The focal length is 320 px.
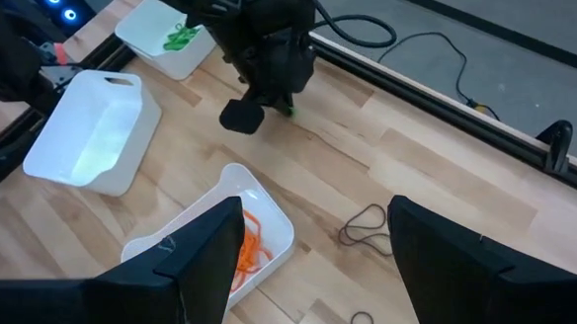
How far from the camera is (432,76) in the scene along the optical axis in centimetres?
148.1

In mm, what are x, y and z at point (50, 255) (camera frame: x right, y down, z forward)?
(-377, 148, 509)

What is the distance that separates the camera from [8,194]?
0.57 meters

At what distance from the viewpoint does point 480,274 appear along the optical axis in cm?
6.3

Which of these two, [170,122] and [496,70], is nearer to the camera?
[170,122]

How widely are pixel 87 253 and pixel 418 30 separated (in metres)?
1.68

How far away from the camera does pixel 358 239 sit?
44.0 cm

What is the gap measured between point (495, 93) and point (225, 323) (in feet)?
4.86

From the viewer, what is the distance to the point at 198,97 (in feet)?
1.92

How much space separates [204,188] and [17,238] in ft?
1.08

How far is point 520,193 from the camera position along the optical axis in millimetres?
426

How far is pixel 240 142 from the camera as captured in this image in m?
0.53

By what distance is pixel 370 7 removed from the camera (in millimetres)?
1717

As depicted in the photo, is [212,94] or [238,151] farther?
[212,94]

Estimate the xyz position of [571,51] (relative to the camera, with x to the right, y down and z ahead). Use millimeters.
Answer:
(1276, -497, 1420)

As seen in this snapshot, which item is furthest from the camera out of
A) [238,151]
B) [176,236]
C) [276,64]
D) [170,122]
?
[170,122]

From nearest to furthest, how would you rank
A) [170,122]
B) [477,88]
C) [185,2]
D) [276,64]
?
[185,2]
[276,64]
[170,122]
[477,88]

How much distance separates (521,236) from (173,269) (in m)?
0.48

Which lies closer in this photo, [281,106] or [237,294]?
[237,294]

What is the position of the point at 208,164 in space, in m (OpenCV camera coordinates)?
(-0.130, 0.004, 0.526)

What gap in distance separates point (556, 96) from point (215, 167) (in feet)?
5.04

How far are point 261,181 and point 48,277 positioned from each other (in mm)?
359

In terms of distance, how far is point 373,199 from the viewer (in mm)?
457
